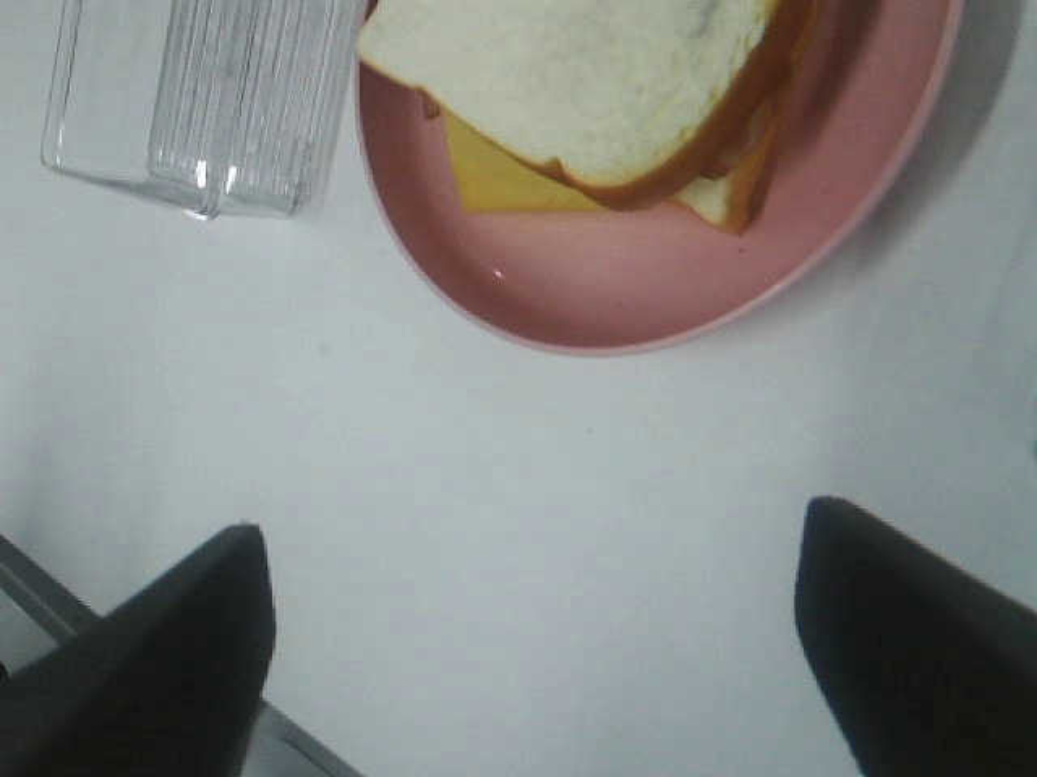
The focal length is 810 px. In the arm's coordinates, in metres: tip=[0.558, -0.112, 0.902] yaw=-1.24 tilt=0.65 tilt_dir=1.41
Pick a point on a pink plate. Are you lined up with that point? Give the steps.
Pink plate: at (563, 282)
Going straight down, the gripper lands at: (795, 426)
Offset right in the picture ≈ -0.081 m
Offset up in the picture ≈ 0.046 m
Picture right, in the arm's axes = (cos(yaw), sin(yaw)) = (cos(-1.24), sin(-1.24)) = (0.325, -0.946)
Picture up, in the arm's axes = (-sin(yaw), cos(yaw)) = (0.946, 0.325)
Move = offset right × picture right + offset up × picture up = -0.081 × (0.325, -0.946) + 0.046 × (0.946, 0.325) = (0.017, 0.092) m
Target = tip + move = (0.558, -0.112) + (0.017, 0.092) = (0.575, -0.020) m
Distance to move = √(0.017² + 0.092²) = 0.094 m
Lined up (within 0.02 m)? 0.094 ≥ 0.02, so no
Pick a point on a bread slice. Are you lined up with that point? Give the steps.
Bread slice: at (580, 88)
Going straight down, the gripper lands at: (795, 426)
Offset right in the picture ≈ -0.050 m
Offset up in the picture ≈ 0.100 m
Picture right, in the arm's axes = (cos(yaw), sin(yaw)) = (cos(-1.24), sin(-1.24)) = (0.325, -0.946)
Picture up, in the arm's axes = (-sin(yaw), cos(yaw)) = (0.946, 0.325)
Move = offset right × picture right + offset up × picture up = -0.050 × (0.325, -0.946) + 0.100 × (0.946, 0.325) = (0.078, 0.080) m
Target = tip + move = (0.558, -0.112) + (0.078, 0.080) = (0.636, -0.032) m
Distance to move = √(0.078² + 0.080²) = 0.112 m
Lined up (within 0.02 m)? 0.112 ≥ 0.02, so no
